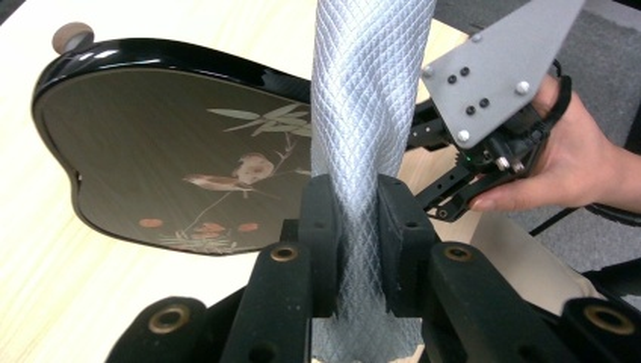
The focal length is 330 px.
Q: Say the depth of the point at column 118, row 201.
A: 18.8 cm
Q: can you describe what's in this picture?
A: a black gripper is holding a pale, textured cloth in front of a light wooden table. behind it is a dark, glossy-rimmed object decorated with birds and leaves. on the right, someone's hand is holding another mechanical device with a grey metal plate.
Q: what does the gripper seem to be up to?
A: holding a cloth, maybe to wipe something
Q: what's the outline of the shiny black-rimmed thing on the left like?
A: it has a wavy, rounded outline with curved edges.
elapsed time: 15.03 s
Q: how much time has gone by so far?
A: 15.03 seconds
